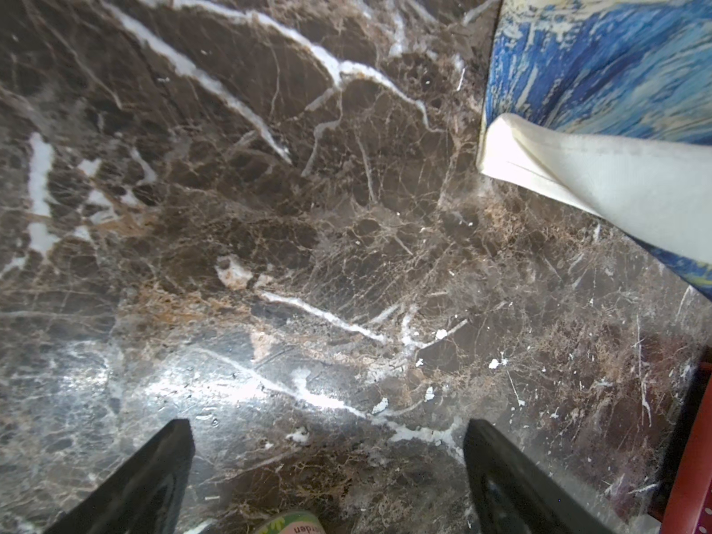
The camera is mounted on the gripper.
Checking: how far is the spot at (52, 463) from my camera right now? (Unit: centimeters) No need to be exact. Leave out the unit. 11
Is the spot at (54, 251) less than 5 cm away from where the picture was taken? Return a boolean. False
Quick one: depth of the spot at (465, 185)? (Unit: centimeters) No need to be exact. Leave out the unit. 20
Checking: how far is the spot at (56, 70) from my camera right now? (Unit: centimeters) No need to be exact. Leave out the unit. 9
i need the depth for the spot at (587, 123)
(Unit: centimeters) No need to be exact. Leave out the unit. 16
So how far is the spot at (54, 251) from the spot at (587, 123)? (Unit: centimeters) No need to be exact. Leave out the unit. 24
